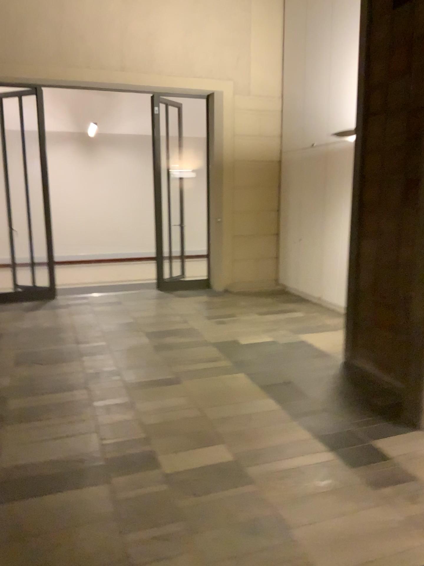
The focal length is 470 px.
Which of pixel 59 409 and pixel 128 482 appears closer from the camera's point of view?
pixel 128 482

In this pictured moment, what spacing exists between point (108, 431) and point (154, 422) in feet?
1.05

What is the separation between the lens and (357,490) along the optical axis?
2539mm

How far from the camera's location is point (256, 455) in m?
2.88

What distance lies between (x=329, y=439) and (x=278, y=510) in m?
0.81

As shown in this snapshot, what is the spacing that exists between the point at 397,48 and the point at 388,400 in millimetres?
2699

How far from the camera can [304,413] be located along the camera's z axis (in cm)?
342

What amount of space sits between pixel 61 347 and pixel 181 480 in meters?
2.65

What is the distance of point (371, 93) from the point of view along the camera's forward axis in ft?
13.1

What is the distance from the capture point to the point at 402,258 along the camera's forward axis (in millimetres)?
3664

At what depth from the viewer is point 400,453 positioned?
2.90 meters

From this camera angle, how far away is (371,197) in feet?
13.2

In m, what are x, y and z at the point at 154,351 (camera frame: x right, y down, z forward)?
(-0.56, 0.75, 4.73)

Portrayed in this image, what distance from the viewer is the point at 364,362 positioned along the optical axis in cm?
425

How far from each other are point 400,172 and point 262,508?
2.65 meters

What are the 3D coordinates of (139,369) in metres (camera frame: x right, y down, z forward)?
(-0.65, 0.83, 4.28)

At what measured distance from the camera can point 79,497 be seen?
2.48 m

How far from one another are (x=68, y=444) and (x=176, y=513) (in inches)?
39.1

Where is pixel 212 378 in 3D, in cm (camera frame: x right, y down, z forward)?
(1, 87, 408)
